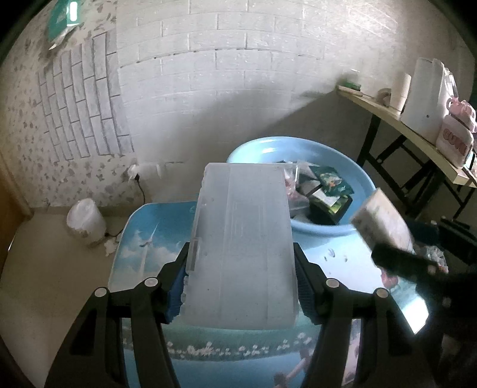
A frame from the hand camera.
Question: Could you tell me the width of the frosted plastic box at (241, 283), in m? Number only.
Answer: 0.058

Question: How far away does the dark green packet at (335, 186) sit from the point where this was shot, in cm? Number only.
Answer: 24.8

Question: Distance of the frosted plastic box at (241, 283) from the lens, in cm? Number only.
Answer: 8.5

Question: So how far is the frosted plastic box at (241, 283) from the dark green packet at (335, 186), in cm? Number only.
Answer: 22.6

